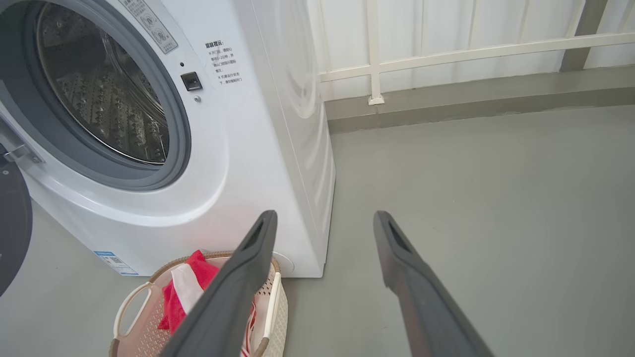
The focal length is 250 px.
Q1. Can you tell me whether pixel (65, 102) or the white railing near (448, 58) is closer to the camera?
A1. pixel (65, 102)

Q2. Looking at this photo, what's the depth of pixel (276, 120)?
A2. 13.0 inches

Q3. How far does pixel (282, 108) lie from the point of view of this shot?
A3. 14.0 inches

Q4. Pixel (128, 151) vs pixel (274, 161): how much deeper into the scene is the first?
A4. 6.5 inches

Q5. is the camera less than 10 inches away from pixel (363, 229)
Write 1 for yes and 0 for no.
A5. 0

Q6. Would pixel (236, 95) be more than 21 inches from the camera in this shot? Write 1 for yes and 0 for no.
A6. 0

